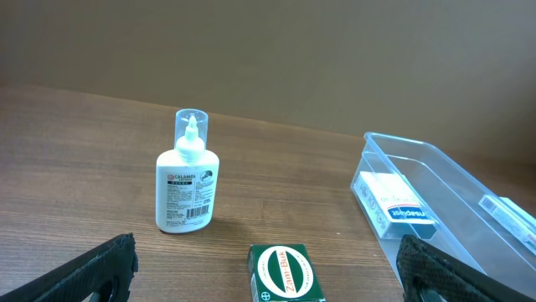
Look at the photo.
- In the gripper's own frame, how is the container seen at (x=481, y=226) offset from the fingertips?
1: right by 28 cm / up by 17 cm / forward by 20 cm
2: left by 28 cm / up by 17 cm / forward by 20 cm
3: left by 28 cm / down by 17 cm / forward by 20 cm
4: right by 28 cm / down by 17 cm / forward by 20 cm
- 4: right by 28 cm / down by 17 cm / forward by 20 cm
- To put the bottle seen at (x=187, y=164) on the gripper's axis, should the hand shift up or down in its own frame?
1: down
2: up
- 1: down
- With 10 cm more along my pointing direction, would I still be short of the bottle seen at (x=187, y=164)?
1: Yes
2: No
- 1: Yes
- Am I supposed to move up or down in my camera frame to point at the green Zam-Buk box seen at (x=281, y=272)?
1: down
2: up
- 1: down
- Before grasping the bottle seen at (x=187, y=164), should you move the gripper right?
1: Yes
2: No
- 2: No
